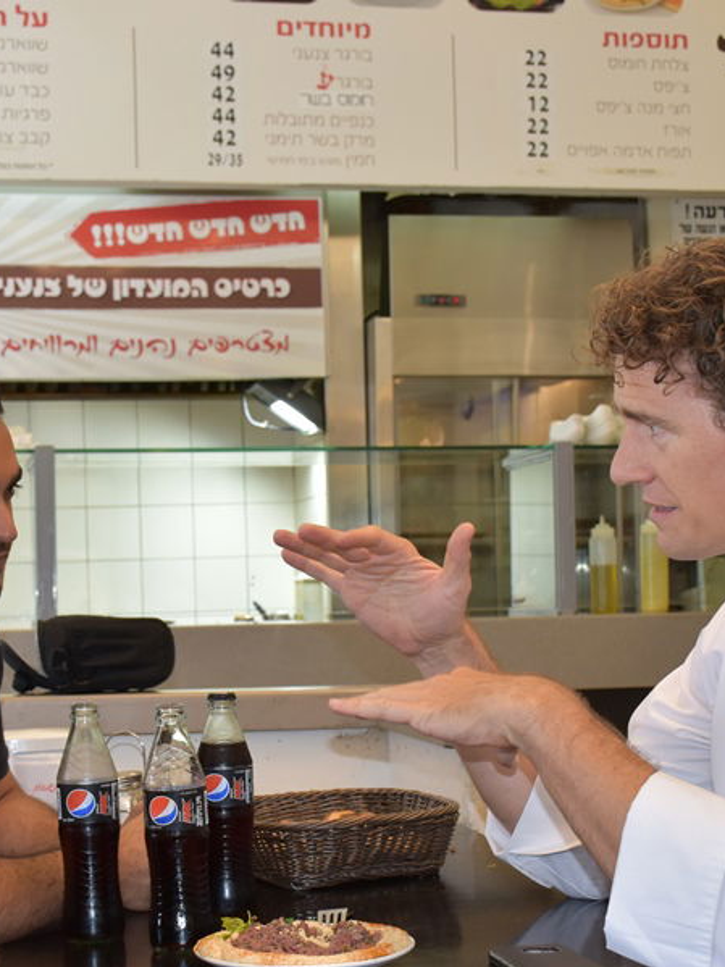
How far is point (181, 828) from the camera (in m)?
1.774
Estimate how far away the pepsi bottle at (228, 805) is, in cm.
194.0
